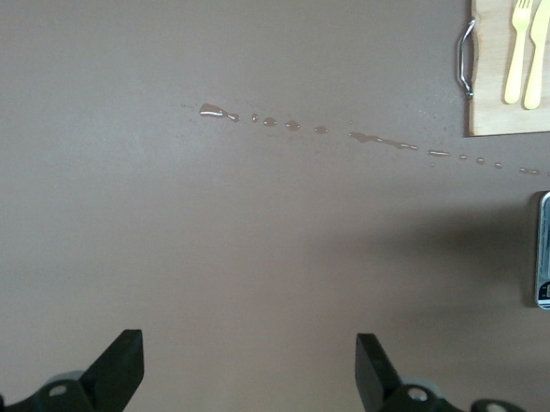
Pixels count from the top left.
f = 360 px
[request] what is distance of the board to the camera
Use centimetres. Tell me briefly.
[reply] Looking through the camera, the board is about 56.5 cm away.
